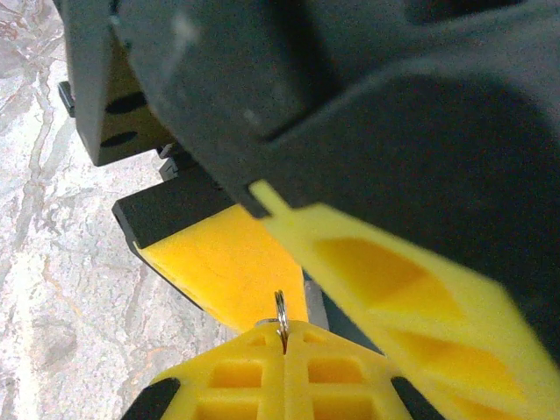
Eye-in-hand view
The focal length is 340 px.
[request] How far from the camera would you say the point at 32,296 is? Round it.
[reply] 21 cm
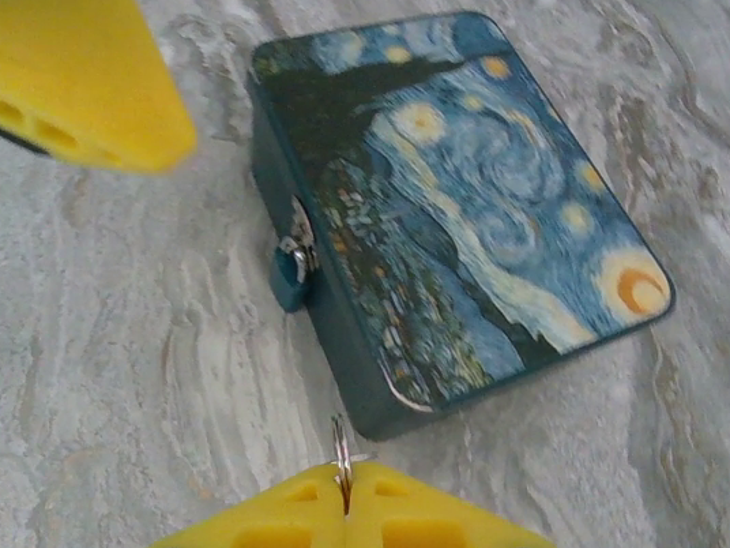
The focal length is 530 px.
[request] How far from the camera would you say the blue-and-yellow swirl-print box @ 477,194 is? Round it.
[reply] 22 cm
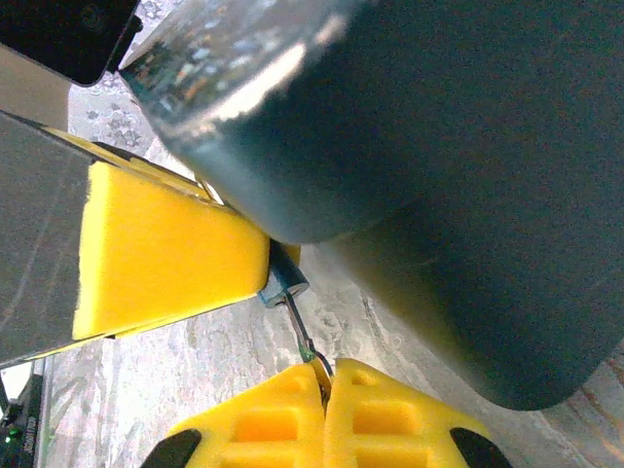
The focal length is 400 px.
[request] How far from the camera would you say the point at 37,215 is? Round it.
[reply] 8 cm
